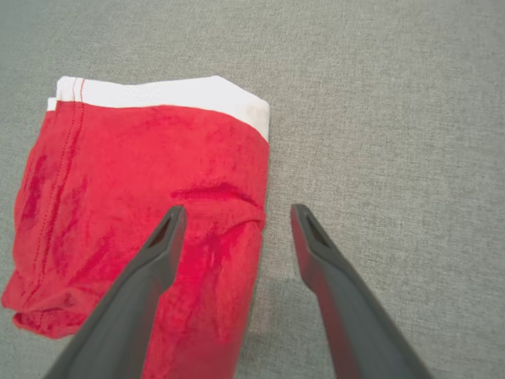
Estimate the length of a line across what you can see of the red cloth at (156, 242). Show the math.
Real size ≈ 15.2 cm
Edges: (14, 221), (257, 258)
Size in pixels = √((257 − 14)² + (258 − 221)²) = 246 px
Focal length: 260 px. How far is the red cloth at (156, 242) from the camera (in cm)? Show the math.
Depth = focal length × real size ÷ size in pixels = 260 × 15.2 ÷ 246 = 16.1 cm
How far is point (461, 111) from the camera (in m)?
0.164
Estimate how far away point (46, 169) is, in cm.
16.5
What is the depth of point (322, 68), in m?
0.193
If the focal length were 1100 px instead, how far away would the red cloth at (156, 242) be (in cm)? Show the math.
Depth = focal length × real size ÷ size in pixels = 1100 × 15.2 ÷ 246 = 68.0 cm
